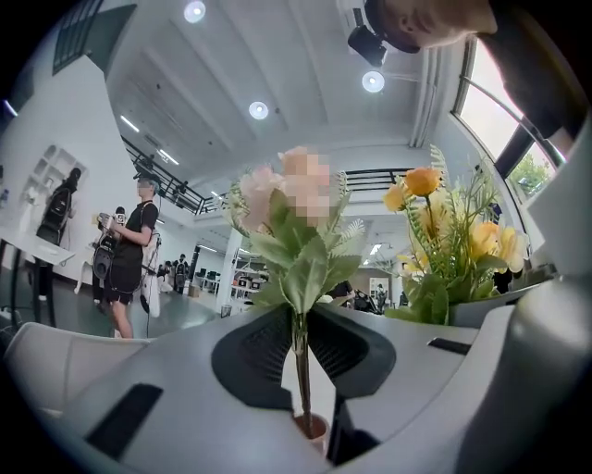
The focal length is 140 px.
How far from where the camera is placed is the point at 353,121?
3.50 meters

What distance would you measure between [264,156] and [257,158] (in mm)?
275

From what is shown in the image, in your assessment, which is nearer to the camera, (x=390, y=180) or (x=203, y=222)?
(x=390, y=180)

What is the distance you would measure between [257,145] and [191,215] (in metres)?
3.48

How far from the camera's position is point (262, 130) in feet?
14.06

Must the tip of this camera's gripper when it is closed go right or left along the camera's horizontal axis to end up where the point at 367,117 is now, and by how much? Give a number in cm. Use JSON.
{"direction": "right", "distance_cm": 213.1}

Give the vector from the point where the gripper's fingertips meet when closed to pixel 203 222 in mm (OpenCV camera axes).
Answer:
(-2956, -471, 3774)

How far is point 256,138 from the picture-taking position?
15.138ft

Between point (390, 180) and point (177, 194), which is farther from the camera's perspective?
point (177, 194)

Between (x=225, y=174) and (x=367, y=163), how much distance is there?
505.2 centimetres

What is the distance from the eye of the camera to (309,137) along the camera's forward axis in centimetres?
398.7

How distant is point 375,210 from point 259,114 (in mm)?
3509

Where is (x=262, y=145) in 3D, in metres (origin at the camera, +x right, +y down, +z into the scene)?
(-1.332, -3.360, 4.582)

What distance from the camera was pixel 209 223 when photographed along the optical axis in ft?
12.34

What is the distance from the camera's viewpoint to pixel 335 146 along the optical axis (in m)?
3.59

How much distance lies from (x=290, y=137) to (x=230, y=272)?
15.125 ft

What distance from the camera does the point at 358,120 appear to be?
343.7 centimetres

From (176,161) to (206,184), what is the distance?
6.682 ft

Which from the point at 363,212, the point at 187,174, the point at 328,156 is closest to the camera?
the point at 363,212

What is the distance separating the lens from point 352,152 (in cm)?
341.2

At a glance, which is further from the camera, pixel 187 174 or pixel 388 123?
pixel 187 174

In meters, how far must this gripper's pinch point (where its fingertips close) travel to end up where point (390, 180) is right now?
3.54

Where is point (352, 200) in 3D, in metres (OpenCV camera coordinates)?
(1.047, -0.680, 2.521)

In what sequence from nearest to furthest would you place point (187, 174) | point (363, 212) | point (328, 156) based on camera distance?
point (363, 212), point (328, 156), point (187, 174)

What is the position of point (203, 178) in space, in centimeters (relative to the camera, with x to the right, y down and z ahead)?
(-432.1, -263.2, 536.8)

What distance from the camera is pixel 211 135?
4.19 m
